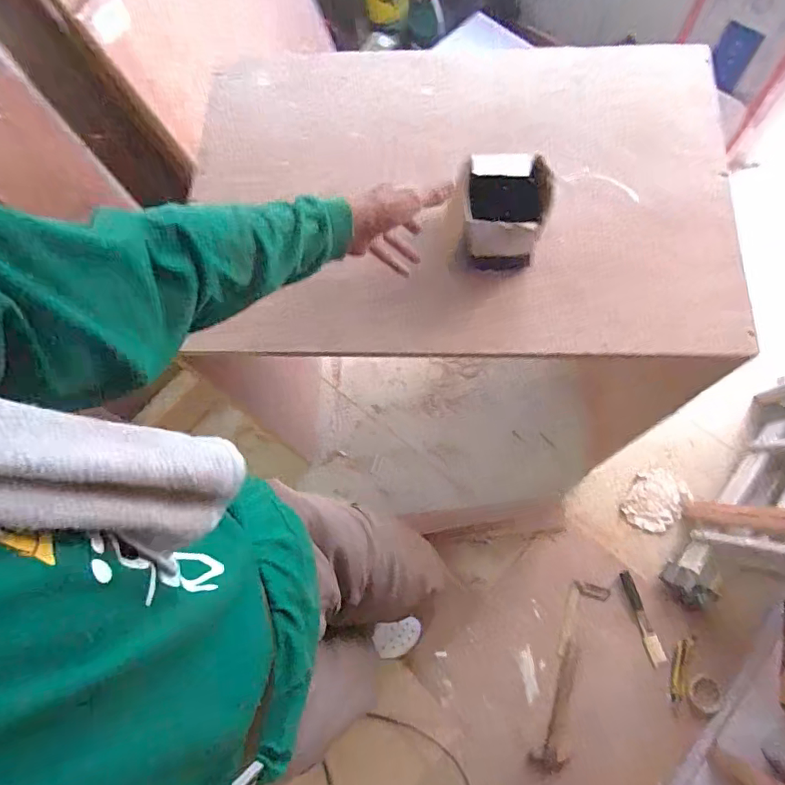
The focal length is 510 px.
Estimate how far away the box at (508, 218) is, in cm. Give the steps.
Edge pixels: (507, 154), (507, 270)
Real span ≈ 16.6 cm
Apparent span = 270 - 154 = 116 px
Depth = focal length * real span / apparent span = 510 * 16.6 / 116 = 73.0 cm
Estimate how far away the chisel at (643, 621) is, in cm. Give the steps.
Edge pixels: (620, 571), (662, 666)
Real span ≈ 27.9 cm
Apparent span = sqrt((662 - 620)^2 + (666 - 571)^2) = 104 px
Depth = focal length * real span / apparent span = 510 * 27.9 / 104 = 136.8 cm
